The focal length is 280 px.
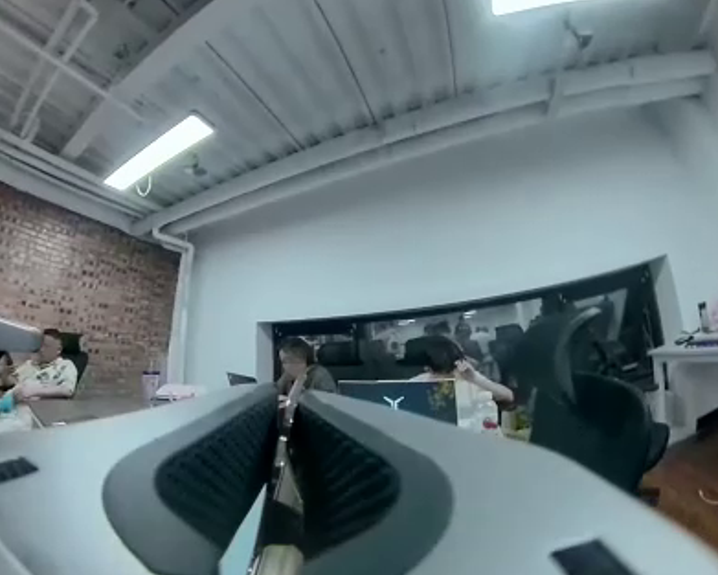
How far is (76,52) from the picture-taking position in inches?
28.74

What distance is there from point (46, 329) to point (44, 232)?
96.2 centimetres

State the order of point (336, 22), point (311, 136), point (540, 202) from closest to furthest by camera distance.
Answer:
point (336, 22) → point (540, 202) → point (311, 136)

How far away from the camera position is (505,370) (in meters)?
1.994

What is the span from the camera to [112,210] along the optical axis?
193.8 cm

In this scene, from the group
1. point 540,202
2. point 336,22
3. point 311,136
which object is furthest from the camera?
point 311,136

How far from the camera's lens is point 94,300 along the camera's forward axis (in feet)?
5.971

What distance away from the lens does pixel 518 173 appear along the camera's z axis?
6.339 ft

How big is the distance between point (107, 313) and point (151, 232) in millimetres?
929

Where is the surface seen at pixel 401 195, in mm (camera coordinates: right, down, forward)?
(360, -732, 2199)

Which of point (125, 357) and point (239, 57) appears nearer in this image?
point (239, 57)

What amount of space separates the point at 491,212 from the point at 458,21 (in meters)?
1.300

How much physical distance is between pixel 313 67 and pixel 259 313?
204.5cm

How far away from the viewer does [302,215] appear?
2.451 meters

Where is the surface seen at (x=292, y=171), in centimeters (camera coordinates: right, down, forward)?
(-45.1, -82.0, 180.8)

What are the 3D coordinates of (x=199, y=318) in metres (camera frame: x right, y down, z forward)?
(-1.626, 0.374, 2.574)

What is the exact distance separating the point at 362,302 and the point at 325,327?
17.66 inches

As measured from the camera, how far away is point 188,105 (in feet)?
4.825

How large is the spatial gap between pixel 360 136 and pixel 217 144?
1279 mm

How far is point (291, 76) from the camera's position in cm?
147.7

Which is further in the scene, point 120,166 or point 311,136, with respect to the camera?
point 311,136

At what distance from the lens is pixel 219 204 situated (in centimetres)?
219.3
